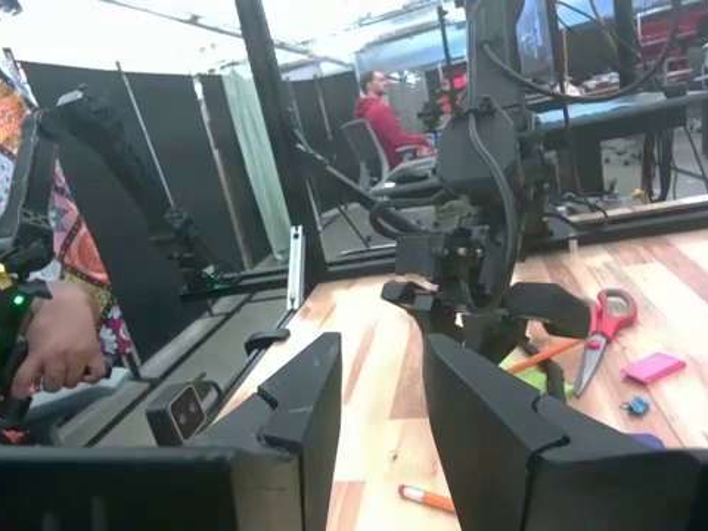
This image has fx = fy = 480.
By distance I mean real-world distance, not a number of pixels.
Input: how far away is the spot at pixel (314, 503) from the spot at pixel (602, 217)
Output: about 81.5cm
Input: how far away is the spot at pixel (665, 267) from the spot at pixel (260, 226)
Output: about 346.9cm
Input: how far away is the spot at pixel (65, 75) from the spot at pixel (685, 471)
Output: about 308.8cm
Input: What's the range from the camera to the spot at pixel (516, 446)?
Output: about 6.3cm
